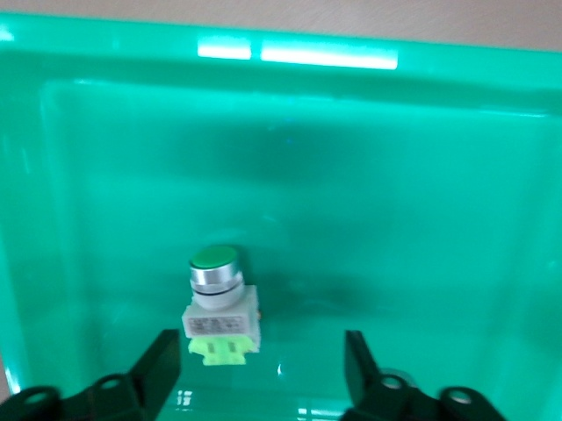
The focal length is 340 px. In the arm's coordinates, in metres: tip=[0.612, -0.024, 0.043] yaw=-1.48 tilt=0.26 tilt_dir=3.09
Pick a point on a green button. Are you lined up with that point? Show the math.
Green button: at (219, 302)
Where the gripper would land: (269, 288)
Error right in the image ~ -0.024 m
Error up in the image ~ 0.007 m (measured in the arm's xy plane; from this camera angle, the point appears below the landing spot)
Image right, in the arm's axes = (cos(yaw), sin(yaw)) = (cos(-1.48), sin(-1.48)) = (0.091, -0.996)
Image up, in the arm's axes = (-sin(yaw), cos(yaw)) = (0.996, 0.091)
Move = error right * image right + error up * image up = -0.024 * (0.091, -0.996) + 0.007 * (0.996, 0.091) = (0.005, 0.025) m
Target = tip + move = (0.612, -0.024) + (0.005, 0.025) = (0.617, 0.001) m
Distance to move = sqrt(0.005**2 + 0.025**2) = 0.025 m
Lined up (within 0.02 m)? 0.025 >= 0.02, so no
